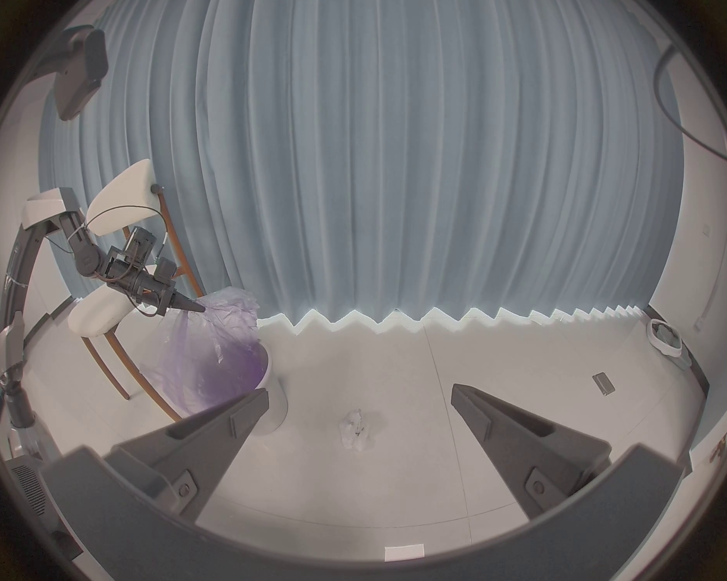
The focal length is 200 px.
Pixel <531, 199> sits 21.4 inches from the camera.
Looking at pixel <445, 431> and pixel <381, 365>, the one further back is pixel <381, 365>.
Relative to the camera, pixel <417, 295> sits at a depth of 31.9 inches.
